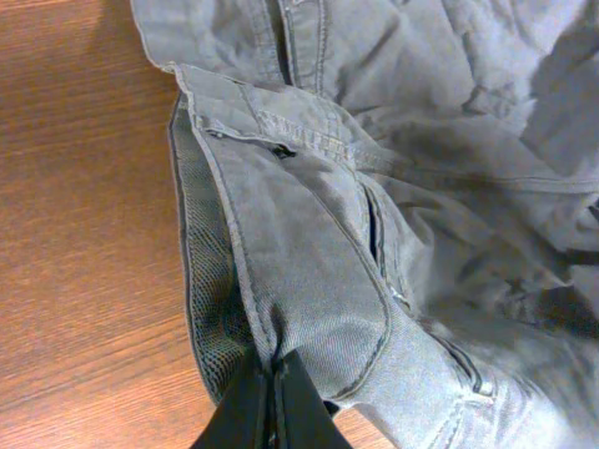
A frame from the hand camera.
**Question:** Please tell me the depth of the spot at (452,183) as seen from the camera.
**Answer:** 327 mm

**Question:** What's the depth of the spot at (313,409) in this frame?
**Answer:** 64 mm

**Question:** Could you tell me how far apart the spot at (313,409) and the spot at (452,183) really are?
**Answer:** 294 mm

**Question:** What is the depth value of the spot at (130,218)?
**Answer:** 284 mm

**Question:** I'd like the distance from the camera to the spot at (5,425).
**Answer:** 259 mm

